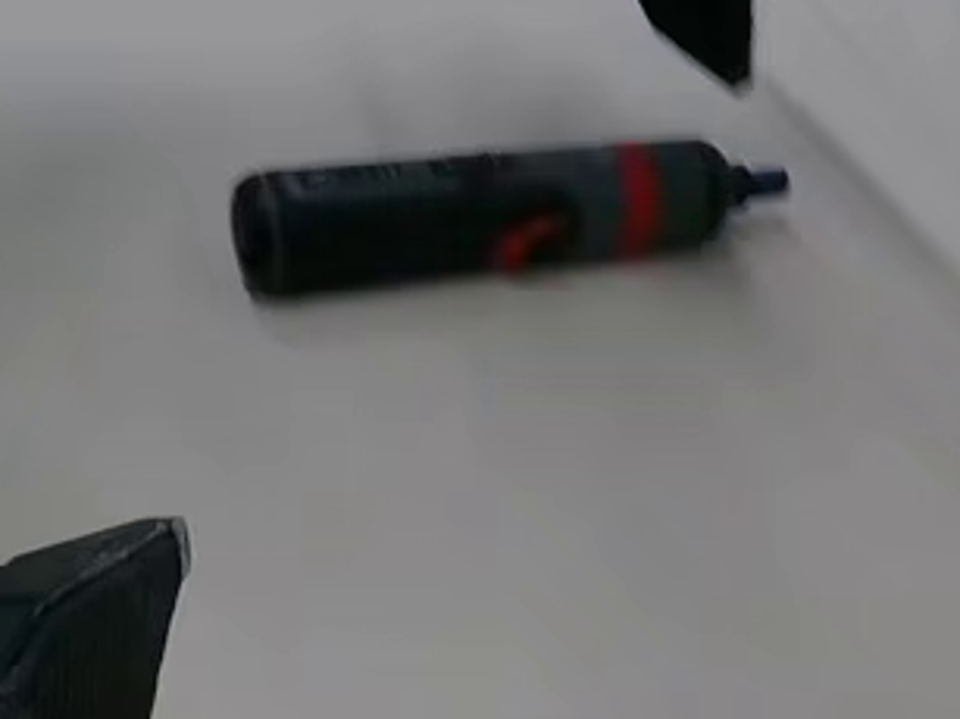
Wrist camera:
Not the length, the width: how wide is the electric screwdriver seen at <483, 214>?
1) 0.9 cm 2) 3.4 cm 3) 1.7 cm
-> 2) 3.4 cm
The electric screwdriver seen at <483, 214> is how far from the camera?
1) 35.1 cm 2) 56.6 cm
-> 1) 35.1 cm
